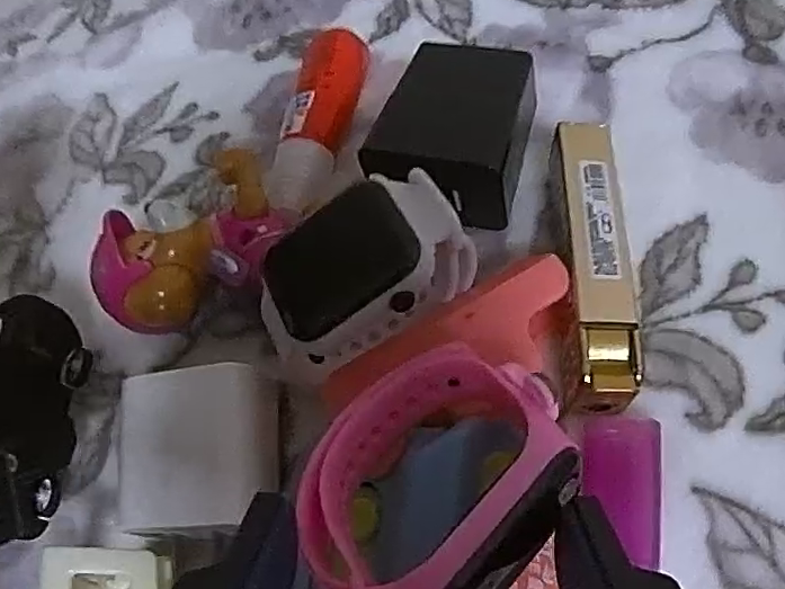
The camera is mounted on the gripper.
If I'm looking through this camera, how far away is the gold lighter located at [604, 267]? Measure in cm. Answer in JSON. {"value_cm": 16.9}
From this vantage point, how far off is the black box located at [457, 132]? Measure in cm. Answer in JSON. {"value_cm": 18.8}
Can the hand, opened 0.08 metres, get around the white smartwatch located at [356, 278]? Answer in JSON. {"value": true}
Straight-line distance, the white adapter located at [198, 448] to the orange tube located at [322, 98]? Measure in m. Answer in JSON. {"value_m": 0.120}
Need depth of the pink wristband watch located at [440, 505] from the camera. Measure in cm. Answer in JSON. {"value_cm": 14.1}
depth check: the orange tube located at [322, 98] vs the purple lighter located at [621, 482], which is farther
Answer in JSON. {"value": "orange tube"}
